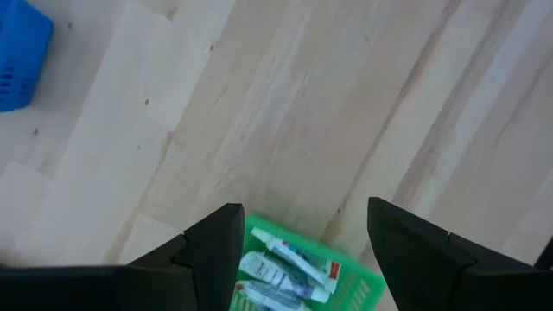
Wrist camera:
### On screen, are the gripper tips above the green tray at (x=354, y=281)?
Yes.

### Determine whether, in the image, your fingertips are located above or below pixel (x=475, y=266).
In the image, the fingertips are above pixel (x=475, y=266).

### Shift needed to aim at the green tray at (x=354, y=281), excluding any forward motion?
Go 6.5 centimeters right and 15.3 centimeters down.

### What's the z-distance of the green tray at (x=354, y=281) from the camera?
The green tray at (x=354, y=281) sits about 27.6 centimeters away.

